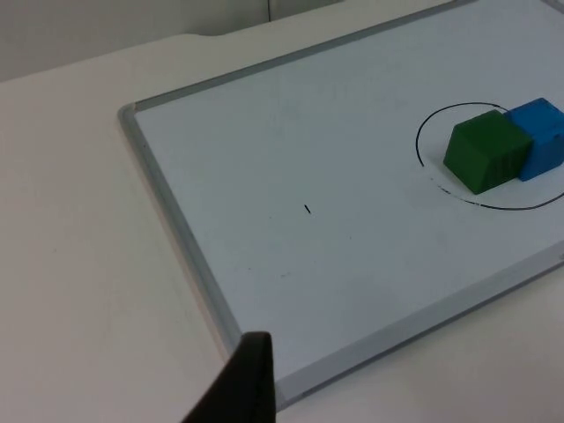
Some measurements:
1. Which way should the circle be pushed to move it toward the nearest side edge of the photo, right or left?
right
2. If this photo were printed and then turned round through a full circle, which side would the green cube at <488, 147> be on, left or right?
right
3. With col = int(2 * x / width), which index would the blue cube at <538, 118> get, column 1 or column 0?
column 1
